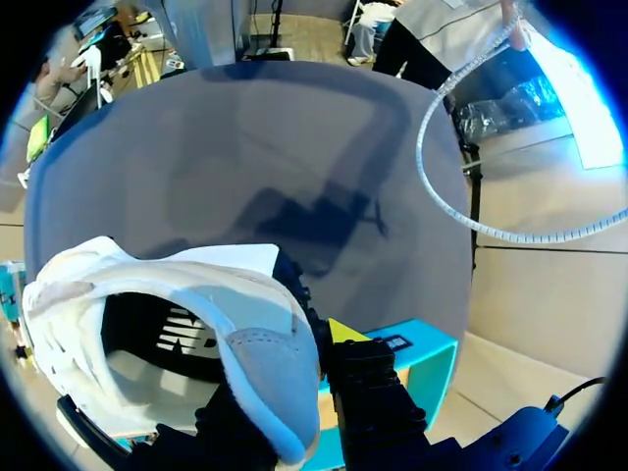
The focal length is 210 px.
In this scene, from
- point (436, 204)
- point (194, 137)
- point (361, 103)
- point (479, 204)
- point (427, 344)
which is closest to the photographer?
point (427, 344)

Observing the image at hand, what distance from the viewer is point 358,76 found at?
15.62 inches

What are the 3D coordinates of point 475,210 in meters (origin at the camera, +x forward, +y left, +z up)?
(1.419, -1.458, 0.267)

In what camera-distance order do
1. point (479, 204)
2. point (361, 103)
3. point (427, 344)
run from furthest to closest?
point (479, 204)
point (361, 103)
point (427, 344)

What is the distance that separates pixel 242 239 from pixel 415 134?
470 mm

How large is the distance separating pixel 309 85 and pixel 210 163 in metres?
0.276

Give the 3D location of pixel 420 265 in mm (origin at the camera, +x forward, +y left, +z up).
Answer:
(424, -246, -57)

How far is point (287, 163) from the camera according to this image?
0.365 m

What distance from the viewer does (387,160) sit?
1.335 feet

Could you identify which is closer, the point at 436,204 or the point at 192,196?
the point at 192,196

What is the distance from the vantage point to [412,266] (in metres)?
0.419

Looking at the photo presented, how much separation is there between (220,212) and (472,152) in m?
2.181

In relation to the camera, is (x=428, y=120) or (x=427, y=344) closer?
(x=427, y=344)

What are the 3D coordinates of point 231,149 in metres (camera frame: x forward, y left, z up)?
(0.343, 0.152, 0.170)

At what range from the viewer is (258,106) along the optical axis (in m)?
0.351

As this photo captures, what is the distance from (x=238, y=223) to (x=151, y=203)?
0.192 meters

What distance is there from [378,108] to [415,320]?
0.506 m

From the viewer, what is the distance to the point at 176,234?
0.323 meters

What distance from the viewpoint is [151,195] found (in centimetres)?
31.0

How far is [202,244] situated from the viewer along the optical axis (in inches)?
13.15

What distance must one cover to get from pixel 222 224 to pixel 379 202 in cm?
30.4

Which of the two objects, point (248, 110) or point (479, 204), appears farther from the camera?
point (479, 204)

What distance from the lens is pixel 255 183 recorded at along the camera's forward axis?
0.353 m
